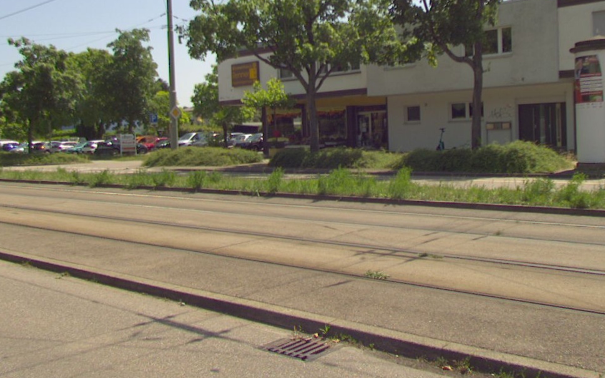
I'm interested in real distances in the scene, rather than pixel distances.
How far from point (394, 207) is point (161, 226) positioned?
175 inches

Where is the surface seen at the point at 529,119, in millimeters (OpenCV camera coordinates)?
(11070, -3295, 30306)

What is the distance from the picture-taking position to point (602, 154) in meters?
19.7

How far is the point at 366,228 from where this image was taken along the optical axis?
9.90 m

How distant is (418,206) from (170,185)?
7.92 metres

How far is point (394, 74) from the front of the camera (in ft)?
105

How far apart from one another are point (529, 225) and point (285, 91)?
28.7 m

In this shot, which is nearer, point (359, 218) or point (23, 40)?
point (359, 218)

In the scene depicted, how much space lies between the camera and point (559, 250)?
24.5ft

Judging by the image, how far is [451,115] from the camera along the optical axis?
32.6 metres

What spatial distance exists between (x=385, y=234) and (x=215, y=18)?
1911 centimetres

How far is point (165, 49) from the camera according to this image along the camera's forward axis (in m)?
33.4

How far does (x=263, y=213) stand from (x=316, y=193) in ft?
6.82

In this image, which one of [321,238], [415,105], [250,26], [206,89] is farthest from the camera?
[206,89]

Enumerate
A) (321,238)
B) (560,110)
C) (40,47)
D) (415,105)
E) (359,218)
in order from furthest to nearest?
(40,47) > (415,105) > (560,110) > (359,218) > (321,238)

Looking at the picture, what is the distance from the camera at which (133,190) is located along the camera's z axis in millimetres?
18042

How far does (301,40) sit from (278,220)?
791 inches

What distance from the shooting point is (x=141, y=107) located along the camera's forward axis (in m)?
47.6

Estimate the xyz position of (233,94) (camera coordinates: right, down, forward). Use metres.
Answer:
(-4.50, -6.02, 40.23)

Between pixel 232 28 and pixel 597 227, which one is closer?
pixel 597 227

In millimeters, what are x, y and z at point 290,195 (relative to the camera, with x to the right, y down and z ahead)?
(-295, 128, 14243)

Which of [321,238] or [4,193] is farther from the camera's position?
[4,193]

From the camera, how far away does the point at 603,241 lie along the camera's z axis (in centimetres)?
801
